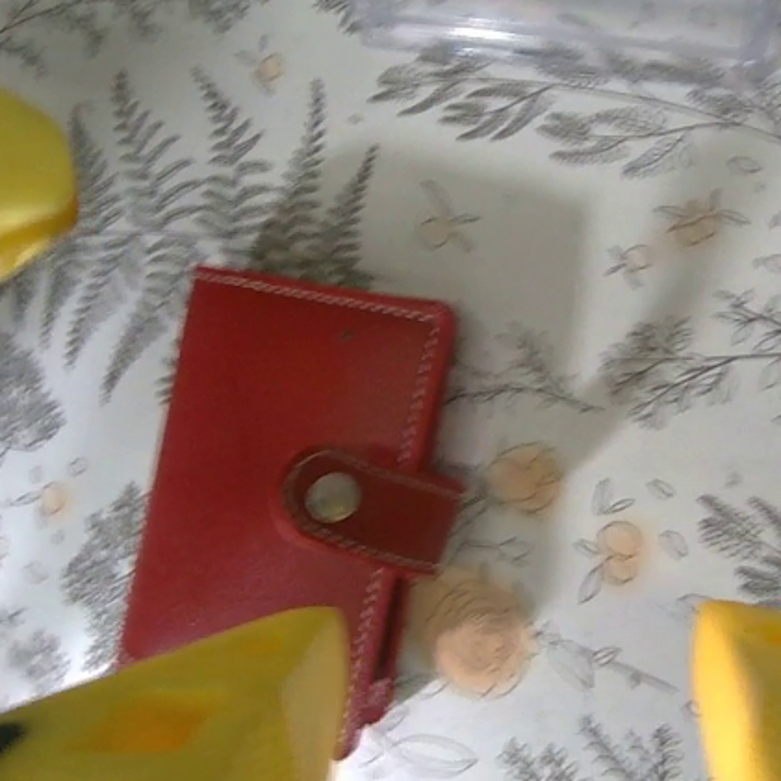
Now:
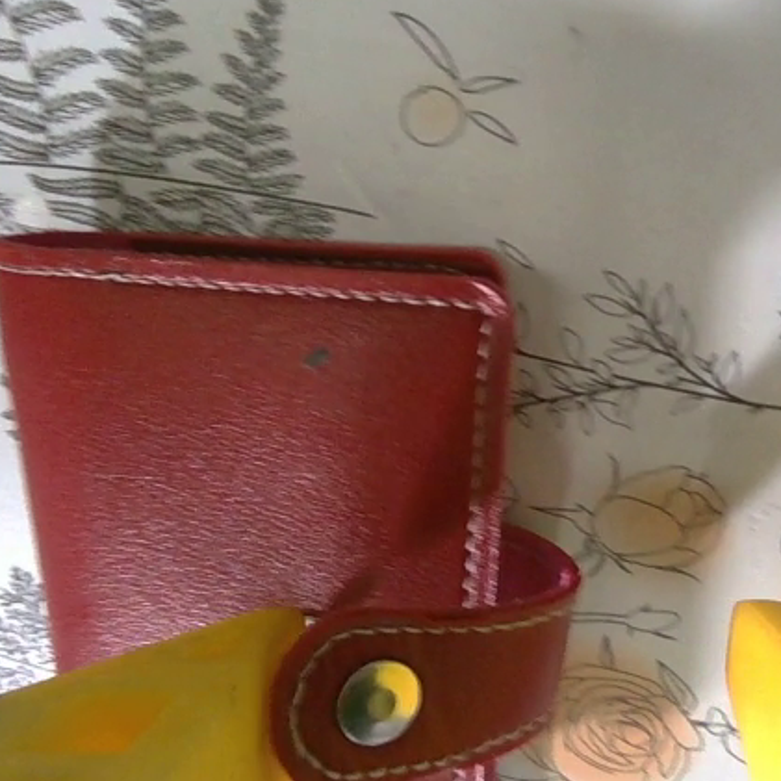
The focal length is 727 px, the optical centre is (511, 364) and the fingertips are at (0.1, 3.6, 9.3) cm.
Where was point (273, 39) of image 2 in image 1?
[361, 189]
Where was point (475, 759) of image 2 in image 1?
[376, 563]
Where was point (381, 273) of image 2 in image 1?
[385, 297]
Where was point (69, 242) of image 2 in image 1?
[235, 272]
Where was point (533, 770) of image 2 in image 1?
[424, 666]
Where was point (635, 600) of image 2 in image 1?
[505, 534]
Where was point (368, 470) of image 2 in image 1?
[359, 396]
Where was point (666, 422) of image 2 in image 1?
[534, 414]
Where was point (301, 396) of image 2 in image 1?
[334, 353]
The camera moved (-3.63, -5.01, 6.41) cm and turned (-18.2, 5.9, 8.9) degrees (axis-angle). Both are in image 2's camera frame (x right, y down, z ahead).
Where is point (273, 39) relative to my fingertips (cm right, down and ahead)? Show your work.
In image 1: (361, 189)
Lens distortion: small
Corrected for the turn = (361, 189) rotated by (18.2, -5.9, -8.9) degrees = (204, -57)
Disparity in y = -57 - 39 = -96 px
Pixels from centre = -57 - 364 = -421 px
Depth = (focal length × move down - pixels from centre × move ahead) / disparity = (727 × (-5.01) - (-421) × 6.41) / (-96) = (-3642.27 - (-2698.61)) / (-96) = -943.66 / (-96) = 9.8 cm
Right of the camera = (x - centre x) × depth / focal length = (273 - 511) × 9.8 / 727 = -3.2 cm
Down from the camera = (y - centre y) × depth / focal length = (39 - 364) × 9.8 / 727 = -4.4 cm
Offset = (right, down, depth) - fingertips = (-3.2, -4.4, 9.8) - (0.1, 3.6, 9.3) = (-3.3, -8.0, 0.5) cm
If I closed now, would that point be between the fingertips? no
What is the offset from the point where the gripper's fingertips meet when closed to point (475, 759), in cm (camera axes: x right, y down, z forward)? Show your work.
In image 1: (376, 563)
Lens distortion: small
Corrected for the turn = (376, 563) rotated by (18.2, -5.9, -8.9) degrees = (318, 354)
Disparity in y = 354 - 759 = -405 px
Pixels from centre = 354 - 364 = -10 px
Depth = (focal length × move down - pixels from centre × move ahead) / disparity = (727 × (-5.01) - (-10) × 6.41) / (-405) = (-3642.27 - (-64.1)) / (-405) = -3578.17 / (-405) = 8.8 cm
Right of the camera = (x - centre x) × depth / focal length = (475 - 511) × 8.8 / 727 = -0.4 cm
Down from the camera = (y - centre y) × depth / focal length = (759 - 364) × 8.8 / 727 = 4.8 cm
Offset = (right, down, depth) - fingertips = (-0.4, 4.8, 8.8) - (0.1, 3.6, 9.3) = (-0.5, 1.2, -0.5) cm
If I closed now, would that point be between the fingertips? yes
